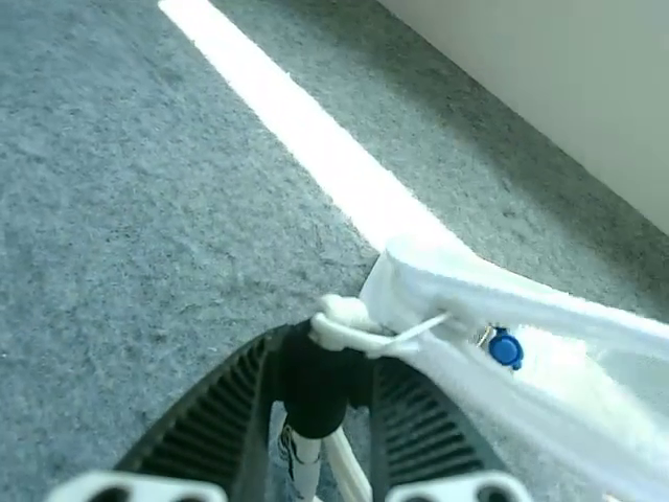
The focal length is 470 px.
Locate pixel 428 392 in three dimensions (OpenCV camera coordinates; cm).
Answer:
(1.7, 3.0, 9.9)

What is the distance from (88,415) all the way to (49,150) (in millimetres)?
155

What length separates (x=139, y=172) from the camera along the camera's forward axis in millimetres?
272

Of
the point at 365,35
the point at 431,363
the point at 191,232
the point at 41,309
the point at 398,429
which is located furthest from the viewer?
the point at 365,35

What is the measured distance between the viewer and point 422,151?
37.7 centimetres

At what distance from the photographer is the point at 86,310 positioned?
21.3 centimetres

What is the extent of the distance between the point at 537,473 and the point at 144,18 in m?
0.407

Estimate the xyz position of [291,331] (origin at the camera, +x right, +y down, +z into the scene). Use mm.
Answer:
(-15, 21, 123)

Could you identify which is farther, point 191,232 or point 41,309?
point 191,232

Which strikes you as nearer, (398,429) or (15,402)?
(398,429)

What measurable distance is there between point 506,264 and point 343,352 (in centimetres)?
23.7

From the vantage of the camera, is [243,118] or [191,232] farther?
[243,118]

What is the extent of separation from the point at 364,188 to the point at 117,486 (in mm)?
273

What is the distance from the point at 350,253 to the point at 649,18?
30.5 centimetres

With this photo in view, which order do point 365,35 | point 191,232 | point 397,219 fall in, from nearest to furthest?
point 191,232 → point 397,219 → point 365,35

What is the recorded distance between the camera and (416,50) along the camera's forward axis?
481 millimetres

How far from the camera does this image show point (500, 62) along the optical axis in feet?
1.503

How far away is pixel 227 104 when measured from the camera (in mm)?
335

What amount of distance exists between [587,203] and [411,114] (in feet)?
0.559

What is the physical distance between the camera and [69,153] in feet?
0.867

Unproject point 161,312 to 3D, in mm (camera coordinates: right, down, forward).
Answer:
(-88, 29, 224)

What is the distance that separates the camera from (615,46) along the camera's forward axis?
15.23 inches

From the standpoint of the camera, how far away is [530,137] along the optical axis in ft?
1.467
